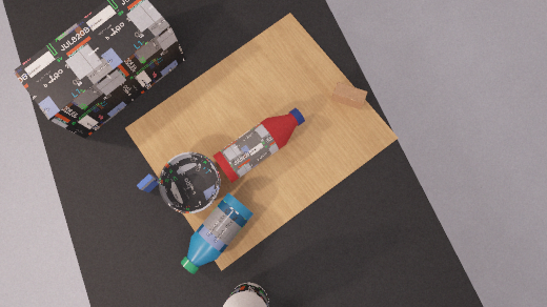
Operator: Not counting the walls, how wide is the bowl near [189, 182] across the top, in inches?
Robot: Approximately 4 inches
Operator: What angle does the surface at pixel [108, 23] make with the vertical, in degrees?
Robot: Approximately 90°
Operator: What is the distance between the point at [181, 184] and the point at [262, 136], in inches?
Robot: Approximately 7 inches
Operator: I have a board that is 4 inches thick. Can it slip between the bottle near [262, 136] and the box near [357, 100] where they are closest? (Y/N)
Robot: N
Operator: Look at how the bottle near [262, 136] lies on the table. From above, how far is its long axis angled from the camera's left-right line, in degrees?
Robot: Approximately 36°
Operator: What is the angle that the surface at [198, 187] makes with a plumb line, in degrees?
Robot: Approximately 89°
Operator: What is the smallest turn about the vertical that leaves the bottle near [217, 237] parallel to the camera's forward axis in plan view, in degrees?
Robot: Approximately 36°
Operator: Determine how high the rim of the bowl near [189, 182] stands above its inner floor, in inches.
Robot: Approximately 2 inches
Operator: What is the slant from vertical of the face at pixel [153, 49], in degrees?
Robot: Approximately 0°
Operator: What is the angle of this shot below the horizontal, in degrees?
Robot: Approximately 79°
